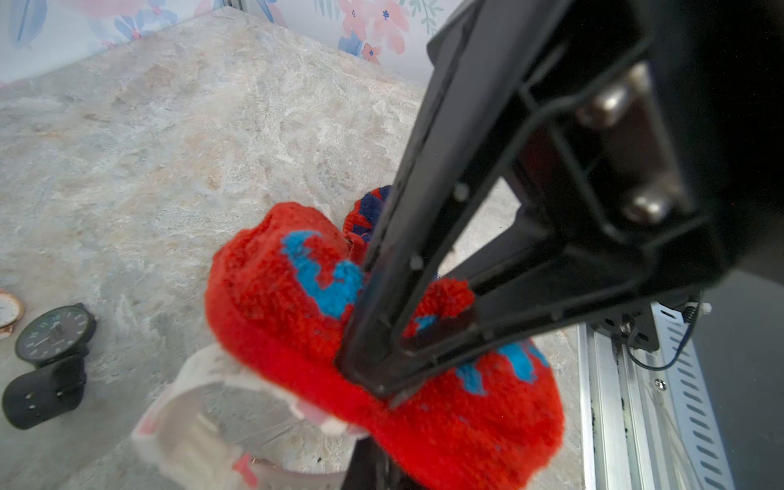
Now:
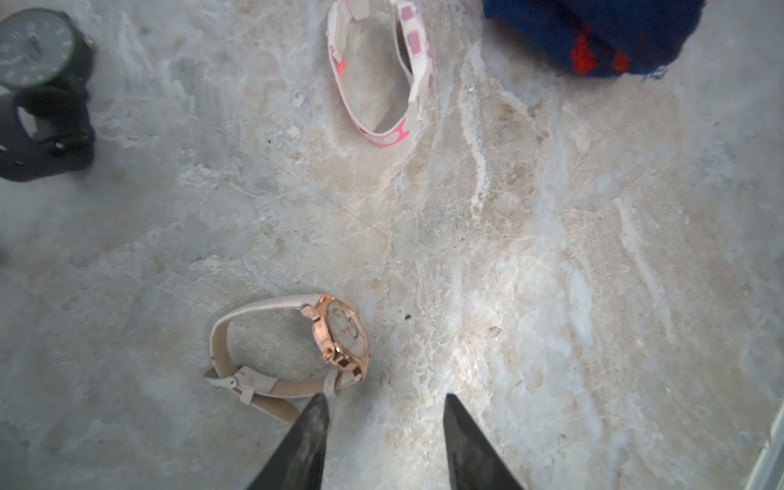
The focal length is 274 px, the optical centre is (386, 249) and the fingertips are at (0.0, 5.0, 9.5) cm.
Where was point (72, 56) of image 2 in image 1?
[85, 331]
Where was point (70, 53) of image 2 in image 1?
[83, 329]
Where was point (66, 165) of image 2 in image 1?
[64, 407]
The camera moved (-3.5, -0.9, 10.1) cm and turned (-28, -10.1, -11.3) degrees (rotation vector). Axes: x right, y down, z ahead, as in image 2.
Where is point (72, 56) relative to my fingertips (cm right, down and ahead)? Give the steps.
In image 1: (85, 331)
Lens distortion: small
Without the rotation = (85, 331) rotated by (28, 10.1, 11.3) degrees = (173, 144)
Parallax in x = 173 - 72 = 101 px
Pixels from centre = 173 - 386 = -213 px
Depth = (focal length · move right - pixels from centre · move ahead) / parallax = (274 · (-3.5) - (-213) · 10.1) / 101 = (-959 - (-2151.3)) / 101 = 1192.3 / 101 = 11.8 cm
Right of the camera ≈ -13.5 cm
Down from the camera ≈ -7.8 cm
Offset = (right, down, depth) - fingertips = (-13.5, -7.8, 11.8) - (0.0, 5.0, 9.5) = (-13.5, -12.8, 2.3) cm
Between the fingers? no
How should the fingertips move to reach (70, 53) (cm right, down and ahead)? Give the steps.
In image 1: (83, 329)
Lens distortion: small
Without the rotation = (83, 329) rotated by (28, 10.1, 11.3) degrees = (171, 142)
Parallax in x = 171 - 70 = 101 px
Pixels from centre = 171 - 386 = -215 px
Depth = (focal length · move right - pixels from centre · move ahead) / parallax = (274 · (-3.5) - (-215) · 10.1) / 101 = (-959 - (-2171.5)) / 101 = 1212.5 / 101 = 12.0 cm
Right of the camera ≈ -13.9 cm
Down from the camera ≈ -8.1 cm
Offset = (right, down, depth) - fingertips = (-13.9, -8.1, 12.0) - (0.0, 5.0, 9.5) = (-13.9, -13.1, 2.5) cm
Between the fingers? no
